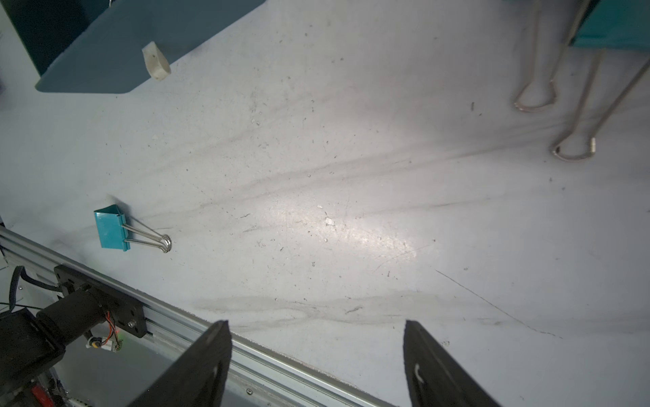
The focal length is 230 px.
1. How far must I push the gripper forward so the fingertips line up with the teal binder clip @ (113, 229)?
Approximately 179 millimetres.
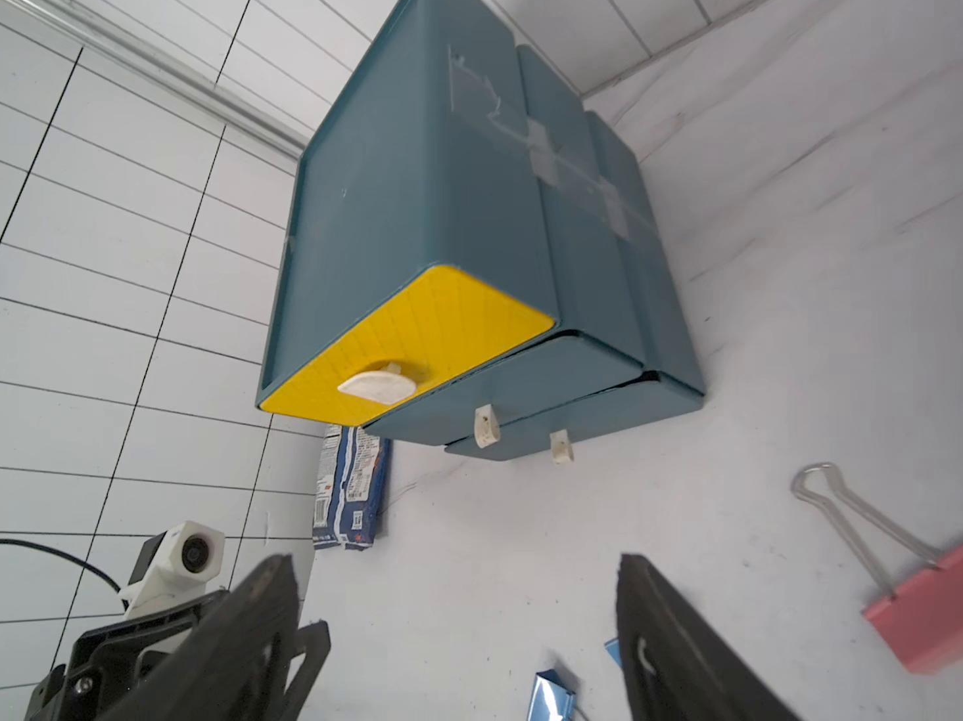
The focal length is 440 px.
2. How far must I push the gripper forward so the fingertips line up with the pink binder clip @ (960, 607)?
Approximately 53 millimetres.
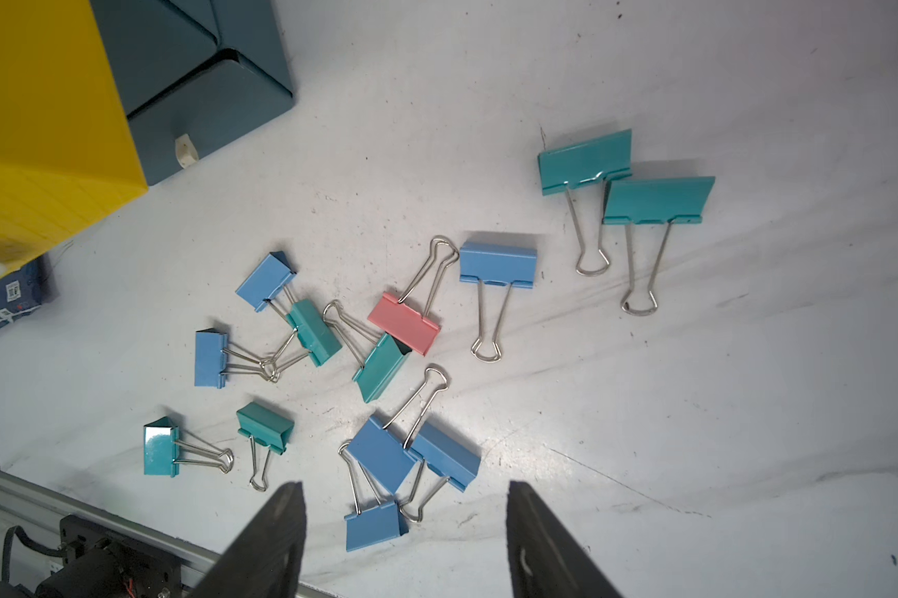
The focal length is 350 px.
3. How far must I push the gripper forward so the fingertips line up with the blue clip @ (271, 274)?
Approximately 212 millimetres.
